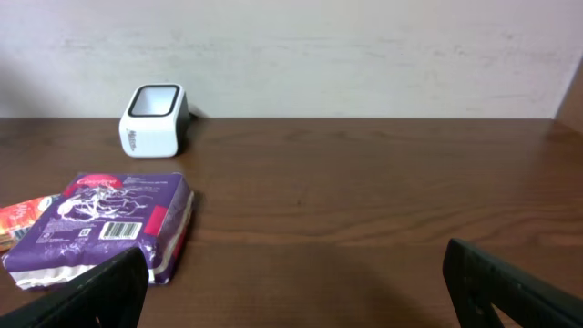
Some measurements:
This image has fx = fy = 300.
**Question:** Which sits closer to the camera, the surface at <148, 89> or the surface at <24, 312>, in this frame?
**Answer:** surface at <24, 312>

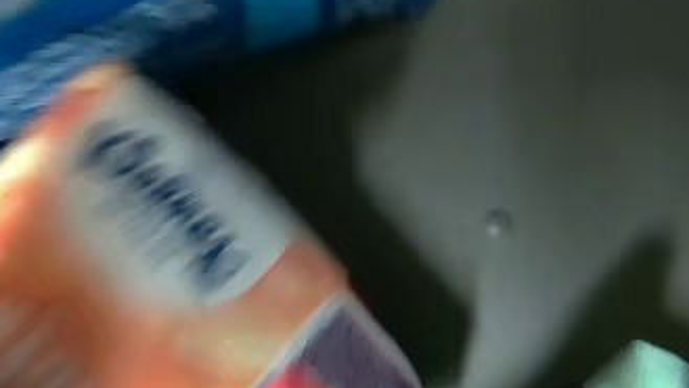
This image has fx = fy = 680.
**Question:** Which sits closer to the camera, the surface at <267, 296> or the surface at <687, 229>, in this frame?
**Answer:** surface at <267, 296>

